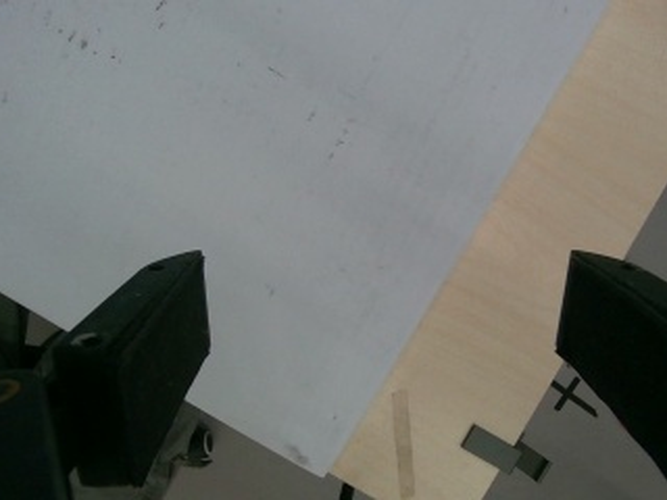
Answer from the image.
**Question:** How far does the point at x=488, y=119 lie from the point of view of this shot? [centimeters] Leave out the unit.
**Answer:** 32.9

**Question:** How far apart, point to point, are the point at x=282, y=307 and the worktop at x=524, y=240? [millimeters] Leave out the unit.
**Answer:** 191

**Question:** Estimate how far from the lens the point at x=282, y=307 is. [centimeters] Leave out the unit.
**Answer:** 33.0

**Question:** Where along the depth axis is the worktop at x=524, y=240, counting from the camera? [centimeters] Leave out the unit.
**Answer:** 34.7

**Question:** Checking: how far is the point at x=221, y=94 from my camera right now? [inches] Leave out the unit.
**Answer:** 12.9

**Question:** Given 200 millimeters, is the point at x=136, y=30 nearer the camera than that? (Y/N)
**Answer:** N

